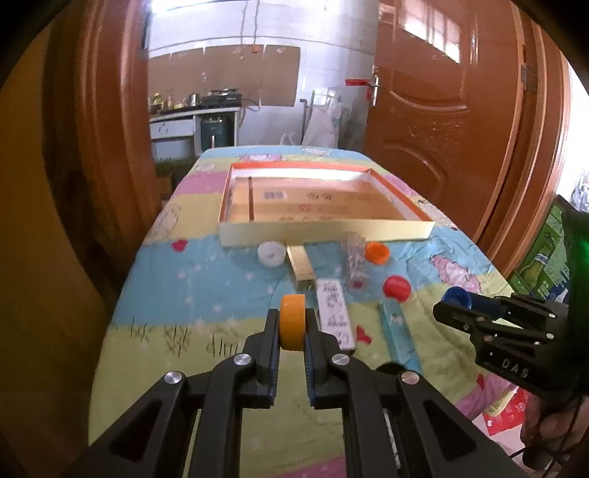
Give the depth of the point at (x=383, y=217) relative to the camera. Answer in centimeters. 33.8 cm
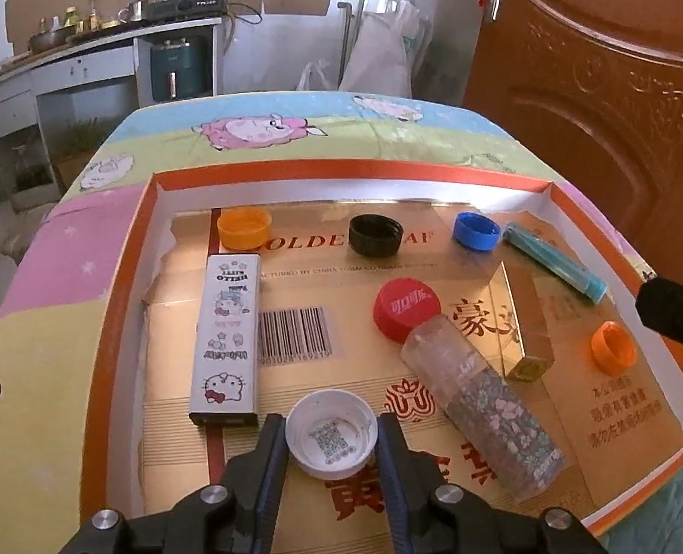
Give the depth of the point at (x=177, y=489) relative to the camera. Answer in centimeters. 10.1 cm
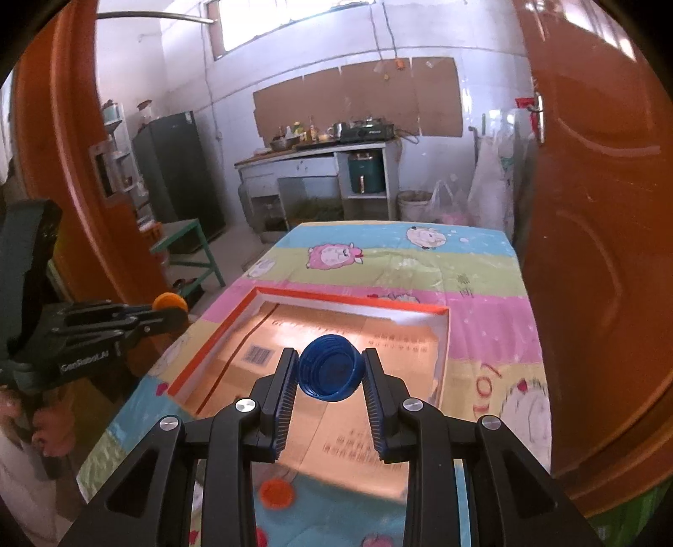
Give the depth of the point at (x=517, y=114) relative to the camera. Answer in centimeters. 116.9 cm
